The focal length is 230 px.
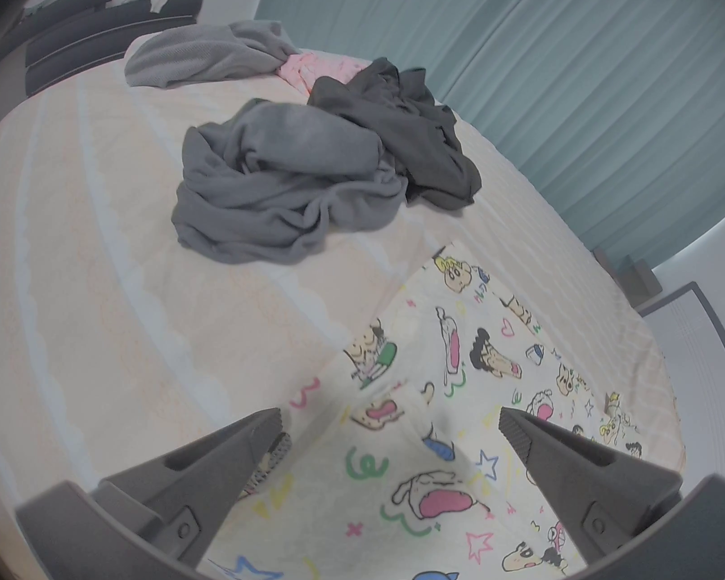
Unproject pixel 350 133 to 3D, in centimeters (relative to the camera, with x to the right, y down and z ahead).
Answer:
(-1.1, -11.5, 15.3)

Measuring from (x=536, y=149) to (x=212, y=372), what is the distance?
1547mm

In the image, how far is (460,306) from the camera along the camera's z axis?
196 mm

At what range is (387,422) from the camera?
100 mm

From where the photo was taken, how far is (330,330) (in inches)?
5.68

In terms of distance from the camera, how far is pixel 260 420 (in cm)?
7.7

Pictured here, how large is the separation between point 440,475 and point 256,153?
208mm

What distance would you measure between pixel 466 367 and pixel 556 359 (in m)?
0.170

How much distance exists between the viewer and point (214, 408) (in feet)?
0.322

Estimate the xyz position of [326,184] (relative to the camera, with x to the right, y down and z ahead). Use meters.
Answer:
(-0.027, -0.076, 0.160)

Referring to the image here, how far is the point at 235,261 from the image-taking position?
0.467ft

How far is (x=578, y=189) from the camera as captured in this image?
36.48 inches

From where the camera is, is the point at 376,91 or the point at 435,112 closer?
the point at 376,91

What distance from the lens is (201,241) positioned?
13.4 cm

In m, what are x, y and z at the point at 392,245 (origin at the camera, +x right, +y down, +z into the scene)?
(0.026, -0.040, 0.207)

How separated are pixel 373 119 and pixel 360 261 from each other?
0.123 meters

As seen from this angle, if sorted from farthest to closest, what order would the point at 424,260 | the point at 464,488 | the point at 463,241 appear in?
the point at 463,241 > the point at 424,260 > the point at 464,488

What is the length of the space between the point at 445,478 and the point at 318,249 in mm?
172

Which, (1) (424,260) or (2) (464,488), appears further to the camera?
(1) (424,260)

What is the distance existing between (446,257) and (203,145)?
22.2 cm

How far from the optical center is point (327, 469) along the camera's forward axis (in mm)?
81

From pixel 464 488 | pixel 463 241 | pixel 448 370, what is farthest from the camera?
pixel 463 241

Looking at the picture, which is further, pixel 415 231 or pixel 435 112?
pixel 435 112
